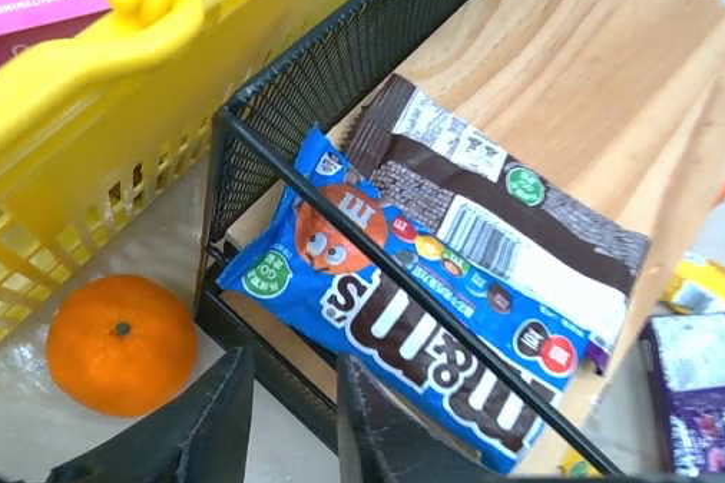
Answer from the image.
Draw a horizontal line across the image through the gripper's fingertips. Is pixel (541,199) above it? yes
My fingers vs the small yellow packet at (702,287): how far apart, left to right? right: 30.8 cm
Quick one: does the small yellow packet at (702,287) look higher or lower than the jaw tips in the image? higher
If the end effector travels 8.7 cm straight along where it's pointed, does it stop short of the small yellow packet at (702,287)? yes
